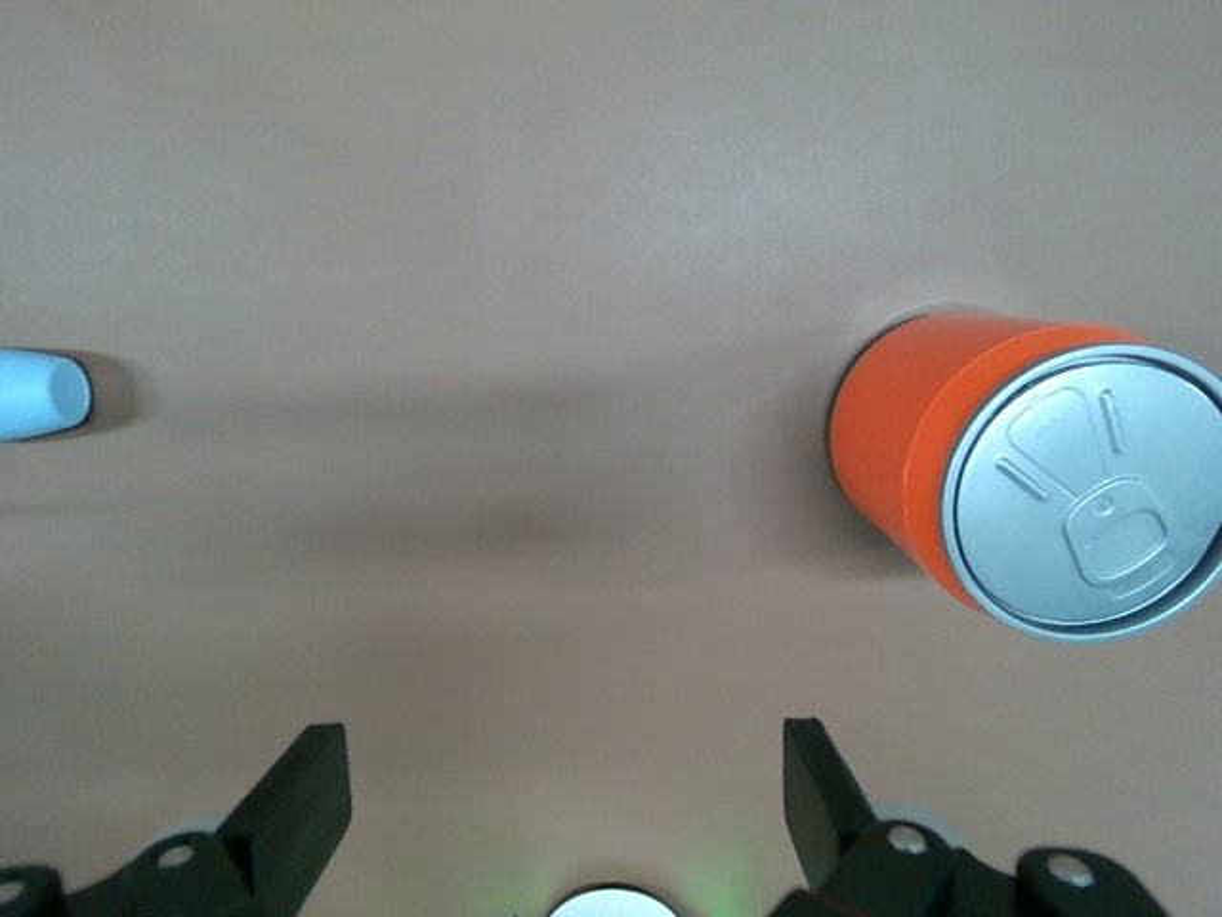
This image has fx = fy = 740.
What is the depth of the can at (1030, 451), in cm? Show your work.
Actual size ~ 17.0 cm
Edges: (1013, 625), (1044, 321)
Size in the image = sqrt((1044 - 1013)**2 + (625 - 321)**2) = 306 px
Distance = focal length * actual size / size in the image = 740 * 17.0 / 306 = 41.1 cm
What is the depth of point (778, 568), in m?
0.62
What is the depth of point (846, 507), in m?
0.61
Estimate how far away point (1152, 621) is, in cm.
40.6
